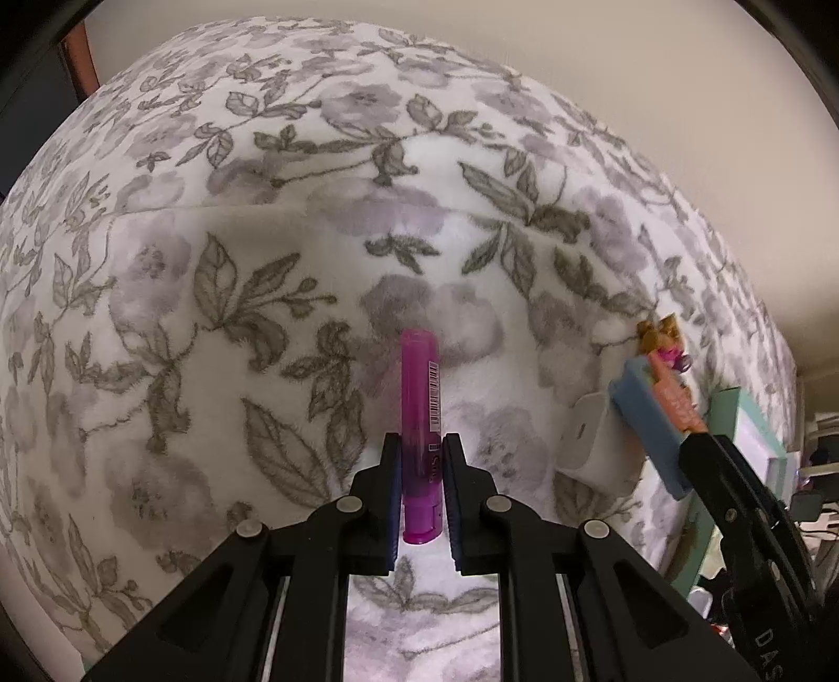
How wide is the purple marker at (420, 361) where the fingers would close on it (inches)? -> About 0.5 inches
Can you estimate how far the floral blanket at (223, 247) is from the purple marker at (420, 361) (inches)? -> About 4.6 inches
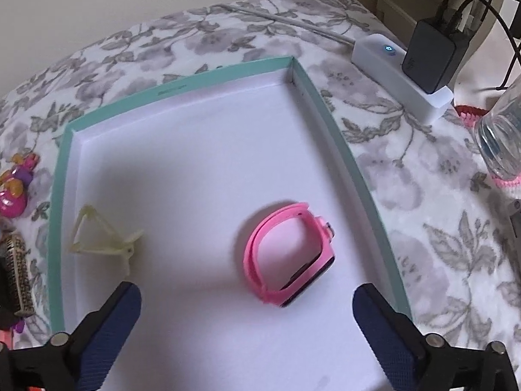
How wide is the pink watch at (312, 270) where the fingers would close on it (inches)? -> About 2.4 inches
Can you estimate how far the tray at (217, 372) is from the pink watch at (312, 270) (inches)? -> About 3.5 inches
